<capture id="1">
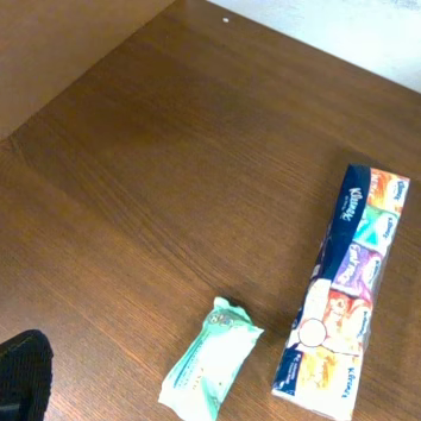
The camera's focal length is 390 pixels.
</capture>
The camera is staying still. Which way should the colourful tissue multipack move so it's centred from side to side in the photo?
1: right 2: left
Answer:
2
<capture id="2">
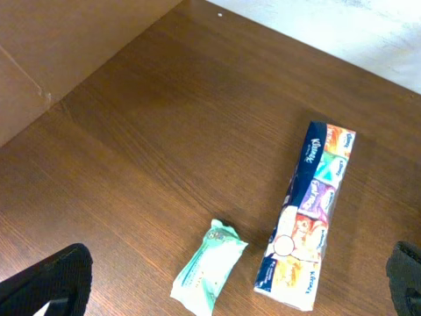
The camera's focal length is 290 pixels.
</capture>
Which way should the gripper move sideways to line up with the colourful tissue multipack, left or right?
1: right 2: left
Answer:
1
